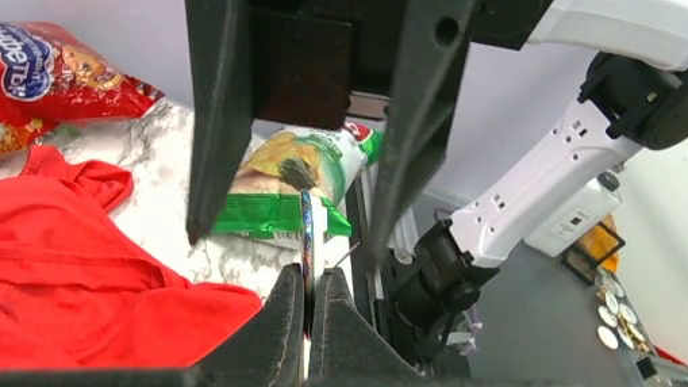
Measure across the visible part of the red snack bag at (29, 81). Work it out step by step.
Actual size ≈ 11.7 cm
Edges: (19, 24), (40, 136)
Size in pixels = √((40 - 19)² + (136 - 24)²) = 114 px
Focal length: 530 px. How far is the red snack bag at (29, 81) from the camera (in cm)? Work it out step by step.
Distance from the camera = focal length × actual size / size in pixels = 530 × 11.7 / 114 = 54.4 cm
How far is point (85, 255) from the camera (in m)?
0.481
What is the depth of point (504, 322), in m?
0.775
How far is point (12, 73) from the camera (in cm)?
51.0
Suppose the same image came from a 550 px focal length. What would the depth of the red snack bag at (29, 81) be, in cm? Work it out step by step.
Distance from the camera = focal length × actual size / size in pixels = 550 × 11.7 / 114 = 56.4 cm
